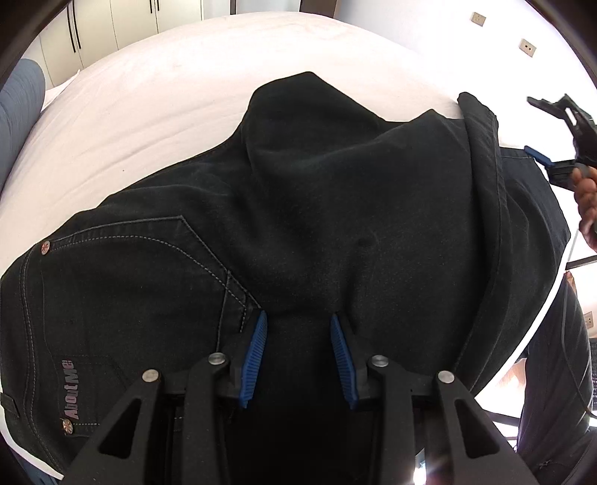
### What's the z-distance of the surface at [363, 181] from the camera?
about 5.9 inches

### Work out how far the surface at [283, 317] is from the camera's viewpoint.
about 5.2 inches

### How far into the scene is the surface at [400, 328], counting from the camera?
about 5.0 inches

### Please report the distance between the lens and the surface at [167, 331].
about 4.9 inches

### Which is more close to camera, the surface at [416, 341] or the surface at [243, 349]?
the surface at [243, 349]

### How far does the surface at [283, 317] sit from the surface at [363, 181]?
about 4.1 inches

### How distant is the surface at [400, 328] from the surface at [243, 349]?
about 3.8 inches

